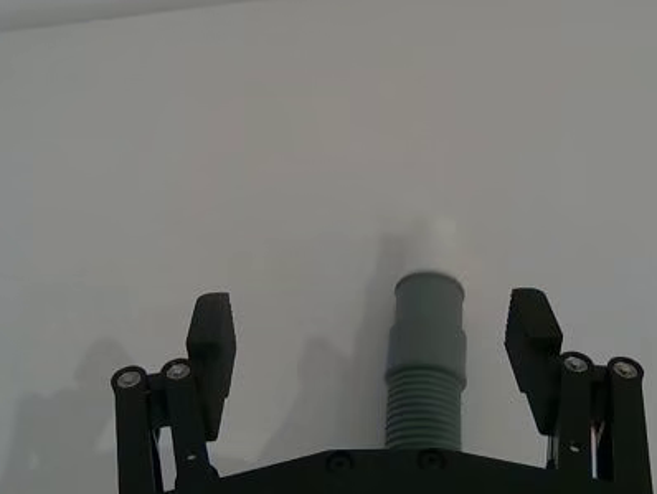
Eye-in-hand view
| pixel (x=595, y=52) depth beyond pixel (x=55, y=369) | 8.5cm |
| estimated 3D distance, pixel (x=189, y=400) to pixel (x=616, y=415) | 9.4cm |
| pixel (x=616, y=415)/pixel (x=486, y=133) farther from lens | pixel (x=486, y=133) |
